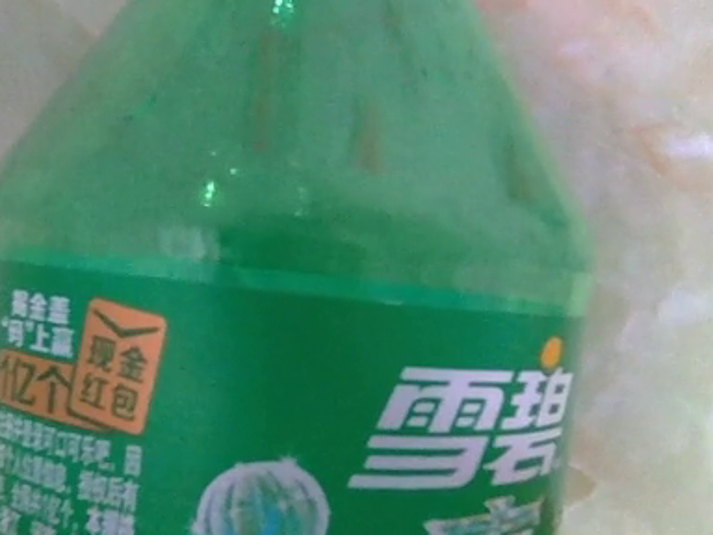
The range from the camera to the green Sprite bottle seen at (x=283, y=233) is 6.9 cm.
Along the camera's viewing axis, pixel (x=522, y=320) is 7.8 cm out.
Measured from the camera, pixel (x=353, y=227) is 7.1 cm away.
Of pixel (x=171, y=134) and pixel (x=660, y=333), the lower depth value goes to pixel (x=171, y=134).
Checking pixel (x=240, y=443) against pixel (x=635, y=372), the farther from the camera turns out to be pixel (x=635, y=372).
